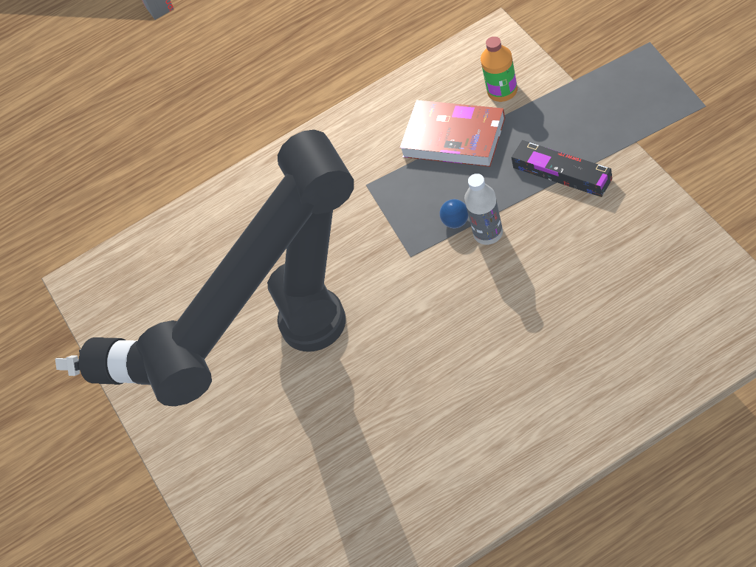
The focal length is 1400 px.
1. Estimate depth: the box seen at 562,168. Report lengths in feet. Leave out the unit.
8.9
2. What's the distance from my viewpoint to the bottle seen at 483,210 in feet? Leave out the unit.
8.6
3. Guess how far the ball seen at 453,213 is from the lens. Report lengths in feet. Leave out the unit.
8.8
